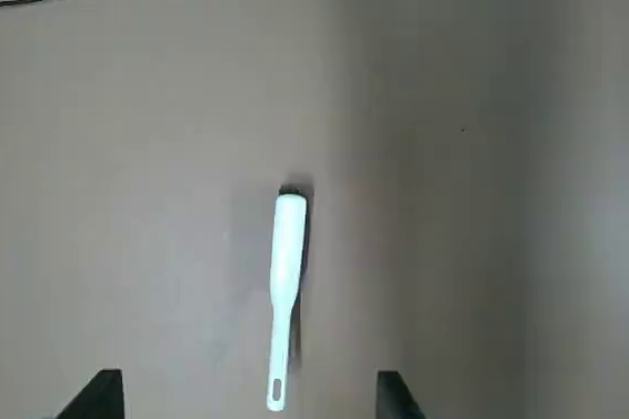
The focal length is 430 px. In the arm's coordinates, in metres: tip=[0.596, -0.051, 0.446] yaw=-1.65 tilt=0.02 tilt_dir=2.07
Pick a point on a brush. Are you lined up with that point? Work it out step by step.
Brush: pixel (285, 300)
Going straight down, the gripper lands at: (279, 235)
Offset right in the picture ~ 0.008 m
Offset up in the picture ~ -0.085 m
Picture right, in the arm's axes = (cos(yaw), sin(yaw)) = (cos(-1.65), sin(-1.65)) = (-0.079, -0.997)
Picture up, in the arm's axes = (-sin(yaw), cos(yaw)) = (0.997, -0.079)
Move = offset right * picture right + offset up * picture up = 0.008 * (-0.079, -0.997) + (-0.085) * (0.997, -0.079) = (-0.085, -0.001) m
New position = tip + move = (0.596, -0.051) + (-0.085, -0.001) = (0.511, -0.052) m
Distance to move = sqrt((-0.085)**2 + (-0.001)**2) = 0.085 m
Lined up (within 0.02 m)? 0.085 >= 0.02, so no
